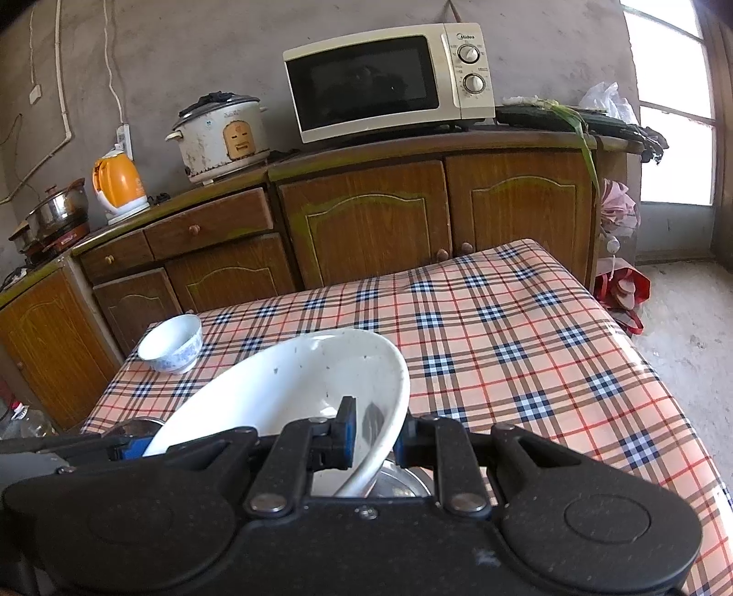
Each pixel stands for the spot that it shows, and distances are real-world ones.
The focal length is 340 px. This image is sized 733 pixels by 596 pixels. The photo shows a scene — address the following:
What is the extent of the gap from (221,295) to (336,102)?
0.58 meters

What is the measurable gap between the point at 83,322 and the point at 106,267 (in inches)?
9.73

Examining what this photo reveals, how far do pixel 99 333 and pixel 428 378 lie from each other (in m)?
1.16

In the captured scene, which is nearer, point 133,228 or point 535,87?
point 133,228

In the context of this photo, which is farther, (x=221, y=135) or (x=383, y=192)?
(x=221, y=135)

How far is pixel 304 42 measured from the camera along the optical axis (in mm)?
875

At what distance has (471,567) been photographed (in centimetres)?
4.0

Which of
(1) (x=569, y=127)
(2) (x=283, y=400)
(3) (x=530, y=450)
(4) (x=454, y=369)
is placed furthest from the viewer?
(1) (x=569, y=127)

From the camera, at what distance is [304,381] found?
0.611 feet

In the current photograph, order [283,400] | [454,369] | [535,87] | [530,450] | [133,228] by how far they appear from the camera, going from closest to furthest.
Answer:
[530,450], [283,400], [454,369], [133,228], [535,87]

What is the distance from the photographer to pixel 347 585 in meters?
0.04

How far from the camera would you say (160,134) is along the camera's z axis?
1.04 metres

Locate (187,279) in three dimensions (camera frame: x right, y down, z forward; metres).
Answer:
(-0.504, -0.118, 0.855)

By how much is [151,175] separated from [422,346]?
1.35 meters

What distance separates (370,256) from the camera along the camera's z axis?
2.594 feet

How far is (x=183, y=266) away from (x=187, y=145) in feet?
1.17

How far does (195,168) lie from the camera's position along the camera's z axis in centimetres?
82.0

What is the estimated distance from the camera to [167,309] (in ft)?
2.95

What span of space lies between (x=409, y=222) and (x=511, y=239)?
0.814 feet

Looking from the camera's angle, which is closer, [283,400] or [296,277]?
[283,400]

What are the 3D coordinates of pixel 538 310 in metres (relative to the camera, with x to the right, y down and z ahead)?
(0.268, -0.018, 0.492)

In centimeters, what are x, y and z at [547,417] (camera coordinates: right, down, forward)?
(20.2, 10.8, 33.6)

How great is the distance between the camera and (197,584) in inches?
1.32
